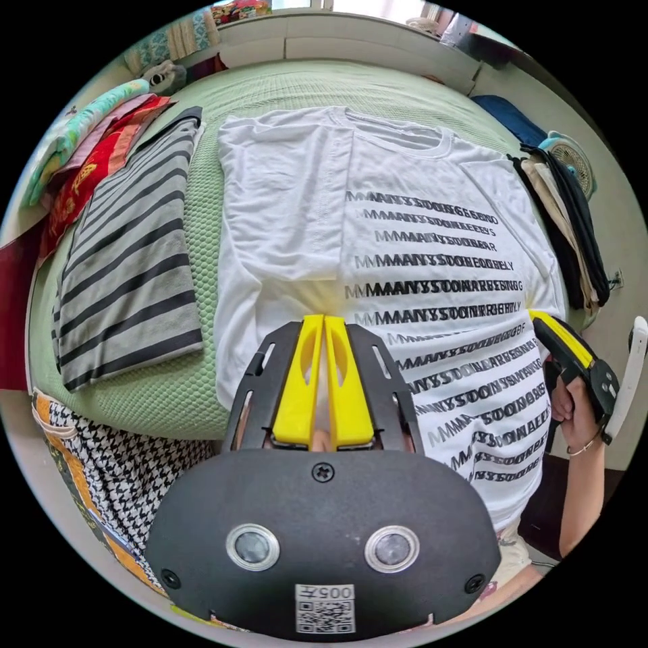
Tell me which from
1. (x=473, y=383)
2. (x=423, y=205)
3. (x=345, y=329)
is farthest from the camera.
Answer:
(x=423, y=205)

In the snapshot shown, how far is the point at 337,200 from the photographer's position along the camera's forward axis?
0.547ft

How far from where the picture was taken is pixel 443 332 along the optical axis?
161mm

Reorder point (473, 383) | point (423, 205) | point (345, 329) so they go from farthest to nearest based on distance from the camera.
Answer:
point (423, 205)
point (473, 383)
point (345, 329)

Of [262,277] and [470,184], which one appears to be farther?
[470,184]

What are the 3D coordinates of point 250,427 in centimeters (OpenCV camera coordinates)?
(-2.9, 3.8, 6.2)

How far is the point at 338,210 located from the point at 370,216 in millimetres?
32

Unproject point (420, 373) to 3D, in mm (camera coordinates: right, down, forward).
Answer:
(87, 42, 158)

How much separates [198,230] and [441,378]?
0.280 m

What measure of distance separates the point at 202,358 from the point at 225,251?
0.327 feet

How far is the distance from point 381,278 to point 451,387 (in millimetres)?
124

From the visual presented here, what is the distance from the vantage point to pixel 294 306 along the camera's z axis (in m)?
0.159

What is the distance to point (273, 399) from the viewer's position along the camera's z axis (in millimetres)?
72

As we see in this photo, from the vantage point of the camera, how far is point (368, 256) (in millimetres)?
164

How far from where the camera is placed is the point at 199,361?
14.8 centimetres

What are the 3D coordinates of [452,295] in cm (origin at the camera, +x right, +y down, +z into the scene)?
(12.5, -3.1, 16.2)

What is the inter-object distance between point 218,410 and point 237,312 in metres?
0.096

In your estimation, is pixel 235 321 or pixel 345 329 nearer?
pixel 345 329

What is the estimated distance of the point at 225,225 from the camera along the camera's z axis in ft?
0.497

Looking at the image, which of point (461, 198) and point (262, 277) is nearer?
point (262, 277)

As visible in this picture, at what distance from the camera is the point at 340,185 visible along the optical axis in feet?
0.554

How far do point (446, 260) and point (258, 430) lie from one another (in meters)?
0.210

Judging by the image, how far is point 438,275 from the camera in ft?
0.534
